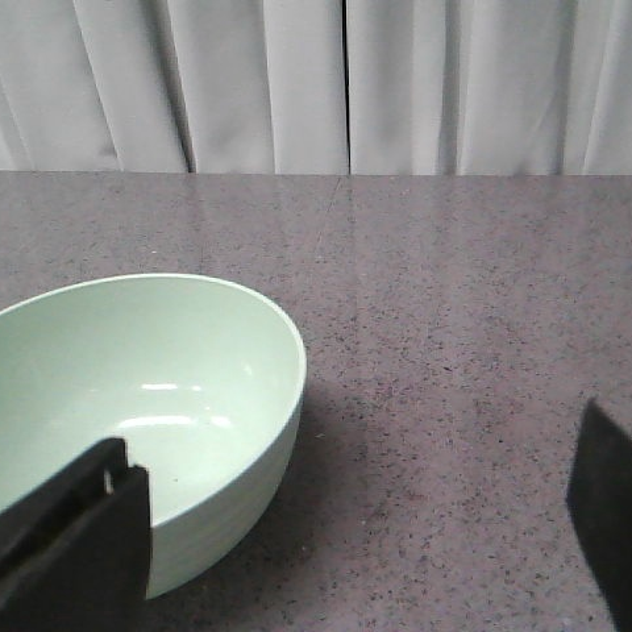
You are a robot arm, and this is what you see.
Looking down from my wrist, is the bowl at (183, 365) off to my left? Yes.
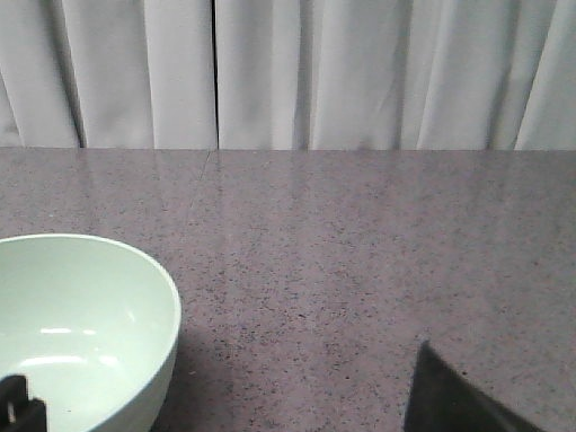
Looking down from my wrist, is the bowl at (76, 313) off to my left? Yes.
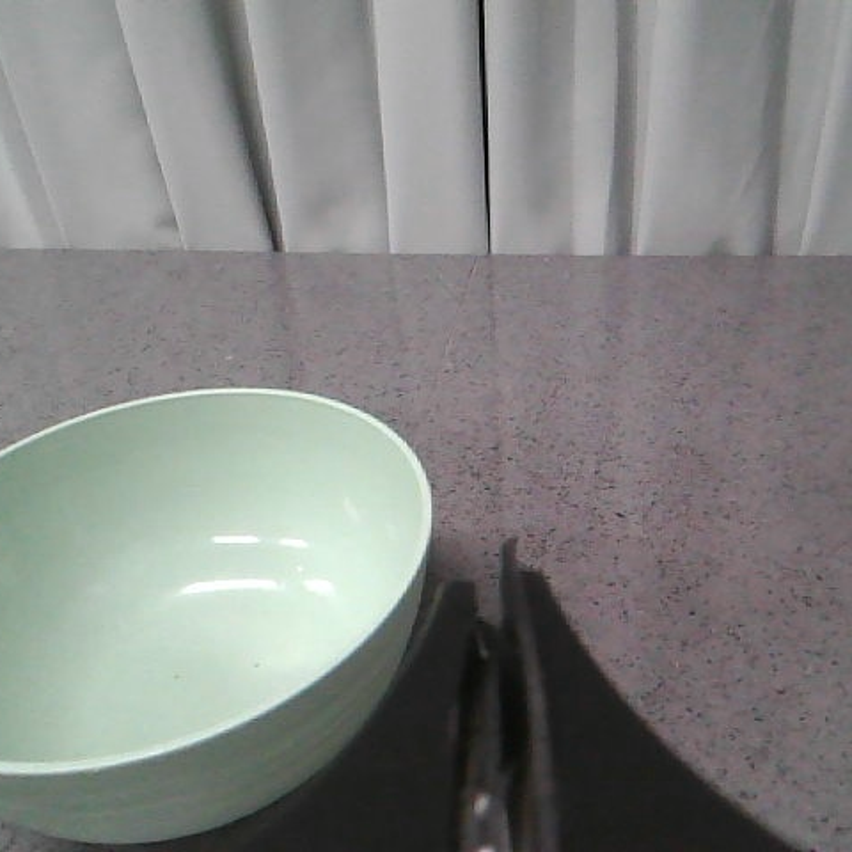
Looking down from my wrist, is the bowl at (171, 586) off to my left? Yes.
